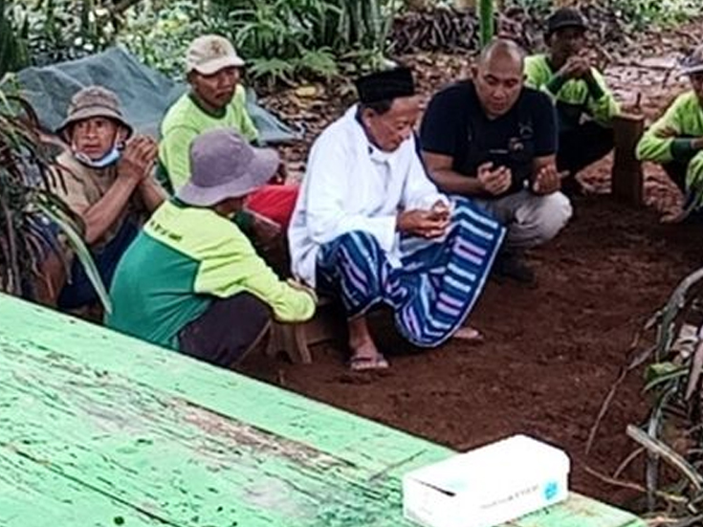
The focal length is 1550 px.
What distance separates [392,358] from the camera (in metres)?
4.13

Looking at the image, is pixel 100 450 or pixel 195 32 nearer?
pixel 100 450

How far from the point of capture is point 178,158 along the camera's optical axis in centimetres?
427

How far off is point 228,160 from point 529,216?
1.53 metres

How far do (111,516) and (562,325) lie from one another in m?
2.56

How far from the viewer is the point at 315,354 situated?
4.13m

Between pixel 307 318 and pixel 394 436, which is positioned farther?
pixel 307 318

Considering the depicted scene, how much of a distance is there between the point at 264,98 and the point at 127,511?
539 cm

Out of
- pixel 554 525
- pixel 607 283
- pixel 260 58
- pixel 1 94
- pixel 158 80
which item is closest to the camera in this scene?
pixel 554 525

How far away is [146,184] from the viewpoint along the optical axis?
4022mm

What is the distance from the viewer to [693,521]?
7.77ft

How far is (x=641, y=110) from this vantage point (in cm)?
688

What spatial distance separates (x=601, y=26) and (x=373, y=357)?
5.12 m

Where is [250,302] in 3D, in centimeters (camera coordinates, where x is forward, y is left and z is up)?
(357, 23, -9)

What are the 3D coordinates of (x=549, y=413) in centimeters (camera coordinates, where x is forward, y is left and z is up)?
(368, -47, -36)

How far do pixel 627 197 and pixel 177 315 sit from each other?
237cm

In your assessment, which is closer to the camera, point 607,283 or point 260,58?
point 607,283

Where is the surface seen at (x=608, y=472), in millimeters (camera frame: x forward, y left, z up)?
(3309, -552, -449)

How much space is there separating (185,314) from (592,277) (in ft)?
5.39

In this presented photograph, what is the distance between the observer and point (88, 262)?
3472 mm

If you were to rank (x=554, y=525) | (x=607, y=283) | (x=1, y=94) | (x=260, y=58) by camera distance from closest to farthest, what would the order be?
(x=554, y=525) → (x=1, y=94) → (x=607, y=283) → (x=260, y=58)

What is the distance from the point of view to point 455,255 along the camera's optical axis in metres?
4.18

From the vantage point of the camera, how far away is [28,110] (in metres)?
3.69
